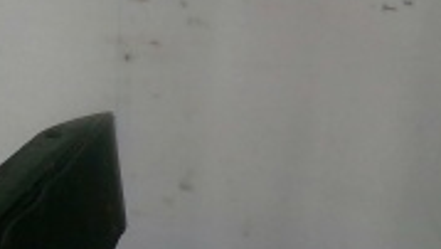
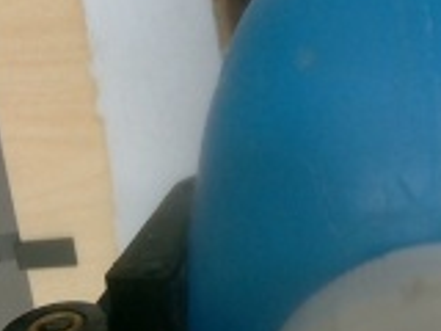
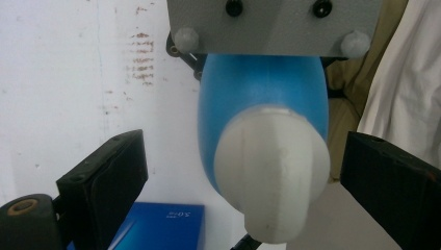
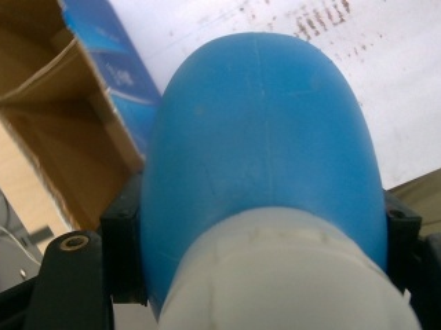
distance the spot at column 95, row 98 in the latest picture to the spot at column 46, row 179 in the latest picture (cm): 17.3
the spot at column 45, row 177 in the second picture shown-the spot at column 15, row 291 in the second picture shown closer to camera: spot at column 45, row 177 in the second picture shown
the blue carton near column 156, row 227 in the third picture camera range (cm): 30.8
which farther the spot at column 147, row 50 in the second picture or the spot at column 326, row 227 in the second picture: spot at column 147, row 50 in the second picture
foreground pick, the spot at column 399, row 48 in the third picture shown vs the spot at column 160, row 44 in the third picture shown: spot at column 160, row 44 in the third picture shown
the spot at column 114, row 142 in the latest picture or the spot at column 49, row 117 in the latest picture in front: spot at column 49, row 117 in the latest picture
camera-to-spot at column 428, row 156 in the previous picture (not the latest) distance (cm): 36.6
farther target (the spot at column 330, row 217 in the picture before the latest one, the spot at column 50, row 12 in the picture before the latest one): spot at column 330, row 217 in the picture before the latest one
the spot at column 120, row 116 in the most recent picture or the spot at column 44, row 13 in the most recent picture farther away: spot at column 44, row 13 in the most recent picture
